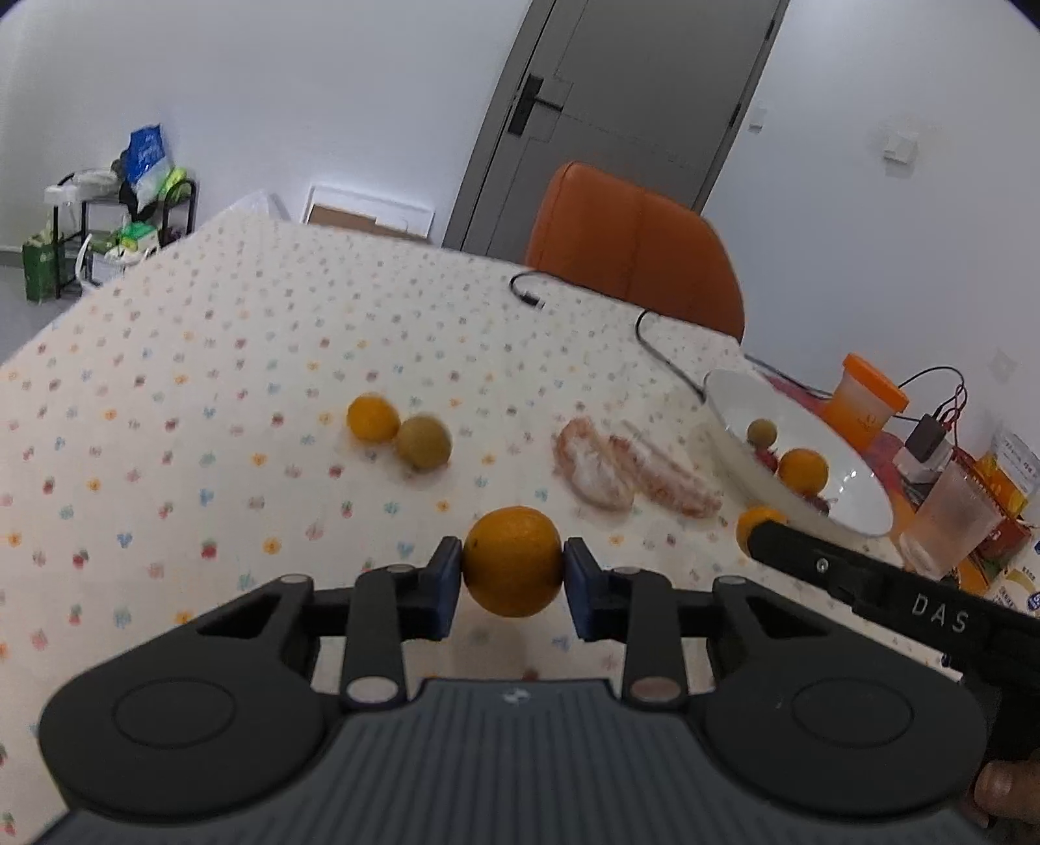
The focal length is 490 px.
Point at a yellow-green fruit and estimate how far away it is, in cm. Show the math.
Location: (424, 441)
Edges: (396, 442), (451, 442)
Span in the image = 451 - 396 = 55 px
Actual span: about 2.7 cm
Depth = focal length * actual span / span in the image = 490 * 2.7 / 55 = 24.1 cm
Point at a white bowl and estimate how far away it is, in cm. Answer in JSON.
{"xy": [738, 397], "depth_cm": 41.3}
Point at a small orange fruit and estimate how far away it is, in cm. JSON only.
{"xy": [803, 470], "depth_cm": 32.8}
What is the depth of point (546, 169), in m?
1.558
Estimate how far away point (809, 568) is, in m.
0.140
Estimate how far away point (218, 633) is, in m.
0.071
